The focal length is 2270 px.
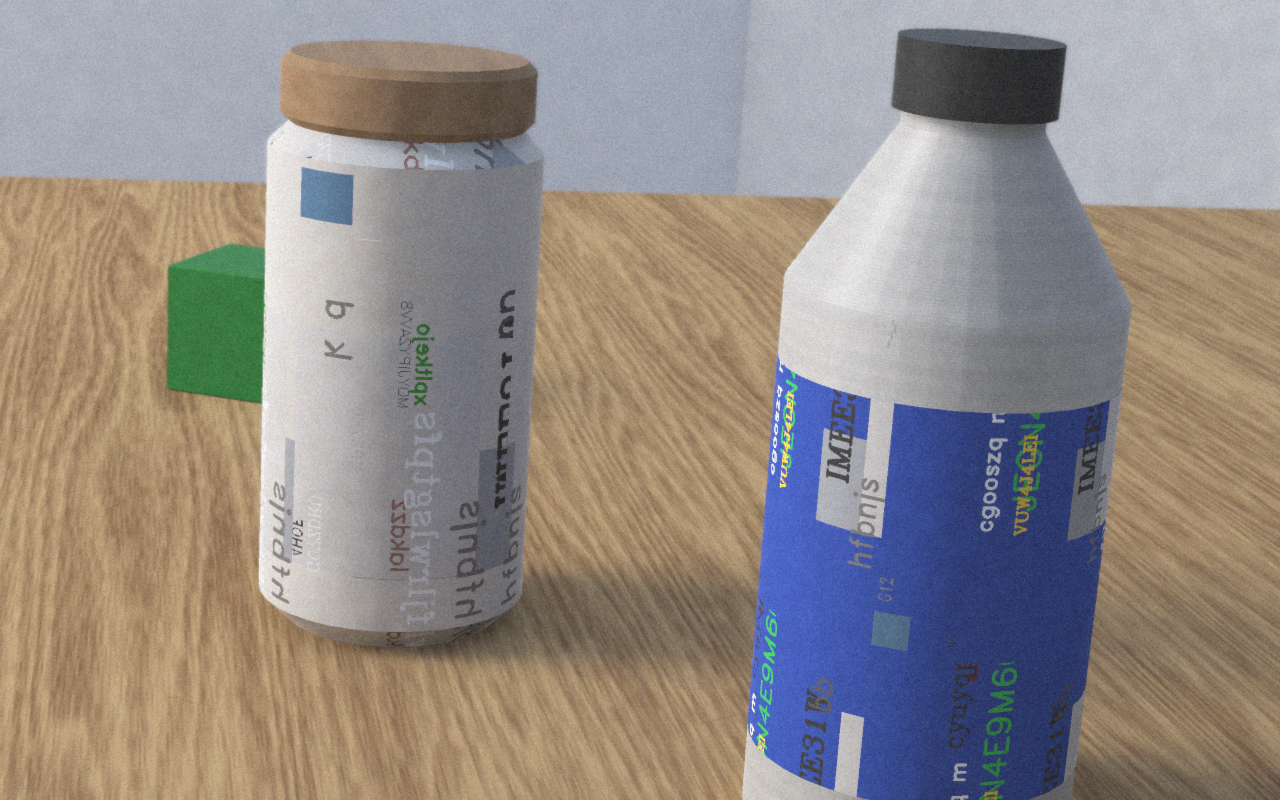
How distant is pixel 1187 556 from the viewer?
60.7 cm

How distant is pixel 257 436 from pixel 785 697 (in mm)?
280

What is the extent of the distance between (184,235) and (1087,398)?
1.953 feet

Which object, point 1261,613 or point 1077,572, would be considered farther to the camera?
point 1261,613

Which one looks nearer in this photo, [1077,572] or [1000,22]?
[1077,572]

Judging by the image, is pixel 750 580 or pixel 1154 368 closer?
pixel 750 580

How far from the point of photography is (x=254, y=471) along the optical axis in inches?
24.68

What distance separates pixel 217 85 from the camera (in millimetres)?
3418

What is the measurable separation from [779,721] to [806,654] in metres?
0.016

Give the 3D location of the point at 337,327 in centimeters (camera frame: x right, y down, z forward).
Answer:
(-6.4, -1.5, 48.4)

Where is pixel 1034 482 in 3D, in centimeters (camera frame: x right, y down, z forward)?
(6.9, 1.4, 39.6)

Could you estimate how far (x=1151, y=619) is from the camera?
557 mm

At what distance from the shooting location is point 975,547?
0.397 metres

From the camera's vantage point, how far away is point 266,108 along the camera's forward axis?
11.450 ft

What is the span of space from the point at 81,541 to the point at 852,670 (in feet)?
0.772

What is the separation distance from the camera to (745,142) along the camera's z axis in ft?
13.951

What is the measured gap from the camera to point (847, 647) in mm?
407
